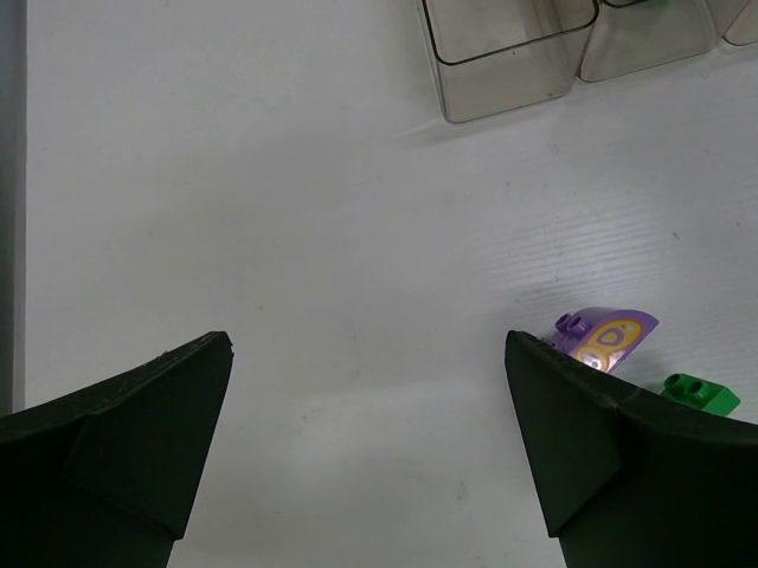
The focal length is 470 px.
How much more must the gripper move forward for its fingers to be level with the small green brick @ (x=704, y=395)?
0.007 m
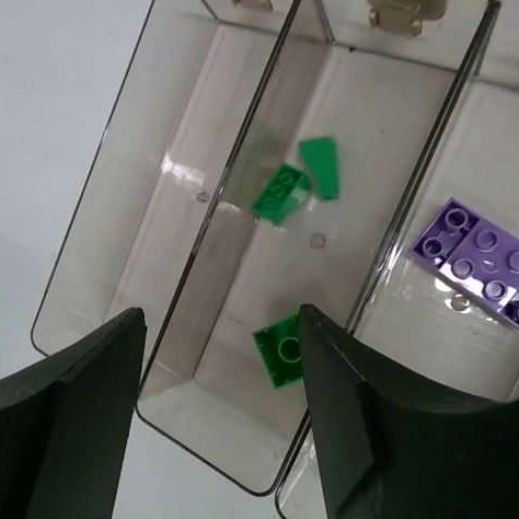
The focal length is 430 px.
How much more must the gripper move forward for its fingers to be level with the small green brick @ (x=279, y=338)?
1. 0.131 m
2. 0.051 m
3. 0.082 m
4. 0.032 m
4. 0.032 m
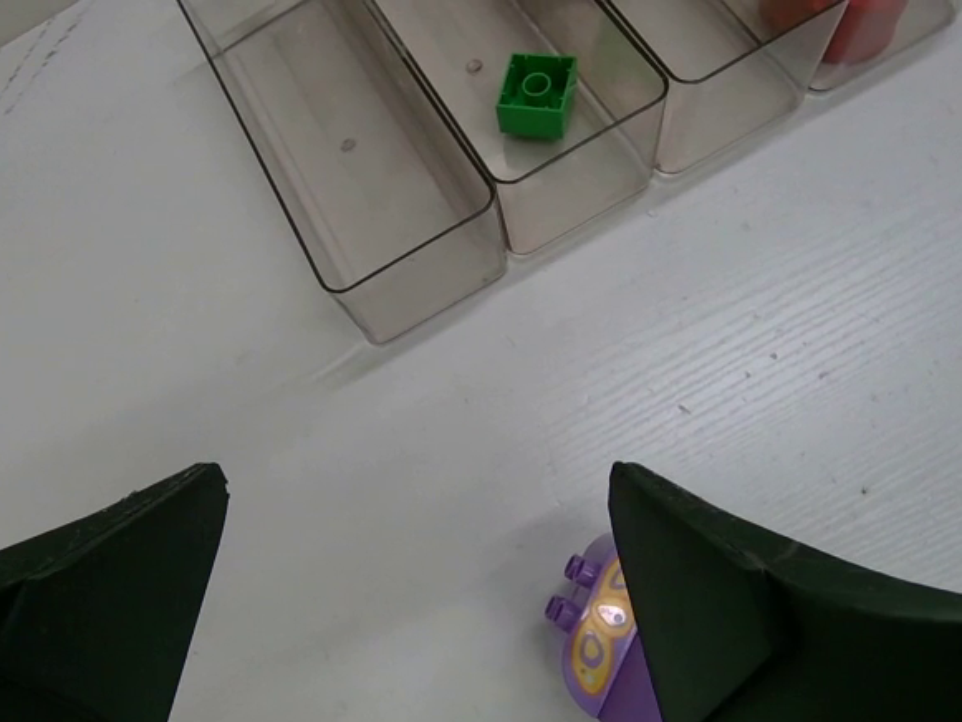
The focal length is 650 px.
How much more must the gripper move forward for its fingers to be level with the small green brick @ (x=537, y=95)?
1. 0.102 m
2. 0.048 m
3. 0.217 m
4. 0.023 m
3. 0.217 m
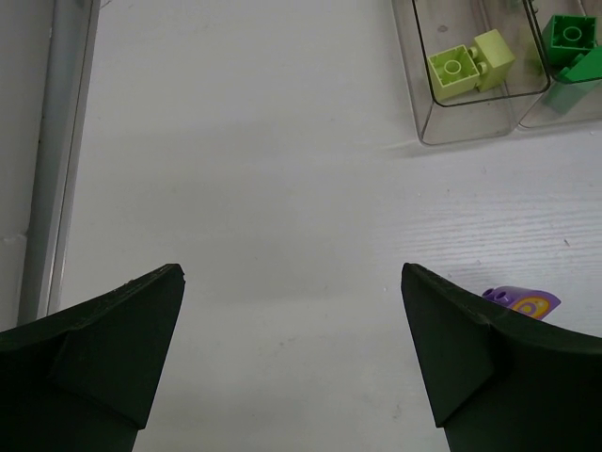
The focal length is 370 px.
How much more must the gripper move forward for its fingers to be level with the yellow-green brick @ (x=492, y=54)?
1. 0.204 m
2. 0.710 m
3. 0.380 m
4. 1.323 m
1. 0.204 m
